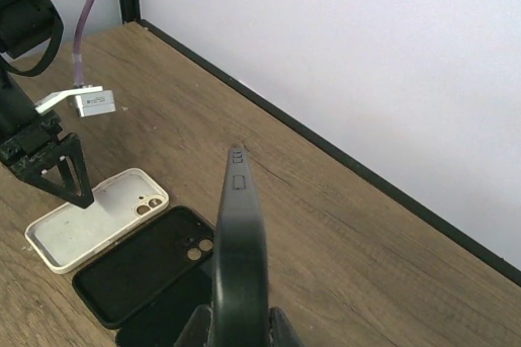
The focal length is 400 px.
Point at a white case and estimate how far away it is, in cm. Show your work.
Position in the image: (72, 234)
Endpoints: (39, 254), (153, 180)
Size in the image = sqrt((153 - 39)^2 + (254 - 180)^2) = 136 px
Actual size: about 15.3 cm
Distance from the camera = focal length * actual size / size in the image = 400 * 15.3 / 136 = 45.0 cm
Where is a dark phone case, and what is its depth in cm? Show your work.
Position in the image: (133, 274)
Endpoints: (88, 307), (201, 218)
Size in the image = sqrt((201 - 88)^2 + (307 - 218)^2) = 144 px
Actual size: about 15.4 cm
Distance from the camera = focal length * actual size / size in the image = 400 * 15.4 / 144 = 42.8 cm
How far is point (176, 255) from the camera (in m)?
0.43
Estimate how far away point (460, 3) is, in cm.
38.9
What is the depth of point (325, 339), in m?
0.39
